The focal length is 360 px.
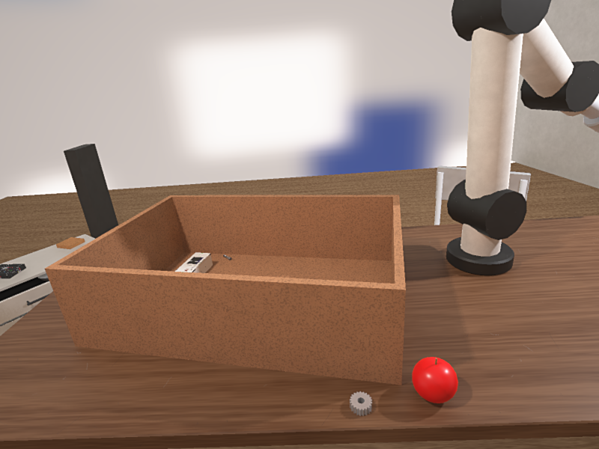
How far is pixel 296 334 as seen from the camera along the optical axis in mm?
555

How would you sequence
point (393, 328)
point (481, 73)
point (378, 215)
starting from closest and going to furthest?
point (393, 328) → point (481, 73) → point (378, 215)

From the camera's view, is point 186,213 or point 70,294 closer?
point 70,294

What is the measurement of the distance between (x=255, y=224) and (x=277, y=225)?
5.9cm

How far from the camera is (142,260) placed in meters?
0.854

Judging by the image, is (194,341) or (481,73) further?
(481,73)

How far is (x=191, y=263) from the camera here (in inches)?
34.94

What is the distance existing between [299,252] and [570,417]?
2.023ft

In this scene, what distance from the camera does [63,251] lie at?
6.483 ft

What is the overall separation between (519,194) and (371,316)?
47.2 cm

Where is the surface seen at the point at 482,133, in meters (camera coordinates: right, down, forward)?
(0.365, -0.181, 0.719)

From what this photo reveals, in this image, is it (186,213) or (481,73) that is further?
(186,213)

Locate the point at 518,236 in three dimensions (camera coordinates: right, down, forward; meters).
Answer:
(0.588, 0.033, 0.968)

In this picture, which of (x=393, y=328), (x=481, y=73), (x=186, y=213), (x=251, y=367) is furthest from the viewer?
(x=186, y=213)

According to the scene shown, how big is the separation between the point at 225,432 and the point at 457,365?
0.367 m

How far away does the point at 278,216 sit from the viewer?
36.09 inches

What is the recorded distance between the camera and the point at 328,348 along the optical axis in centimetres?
55.1

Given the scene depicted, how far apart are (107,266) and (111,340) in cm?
16.2

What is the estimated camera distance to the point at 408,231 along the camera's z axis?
1.051 metres

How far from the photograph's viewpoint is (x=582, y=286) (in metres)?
0.741

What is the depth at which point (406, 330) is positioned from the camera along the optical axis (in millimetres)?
660

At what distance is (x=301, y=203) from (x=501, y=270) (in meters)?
0.477

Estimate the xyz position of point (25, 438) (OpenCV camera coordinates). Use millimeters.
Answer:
(-388, 304, 512)
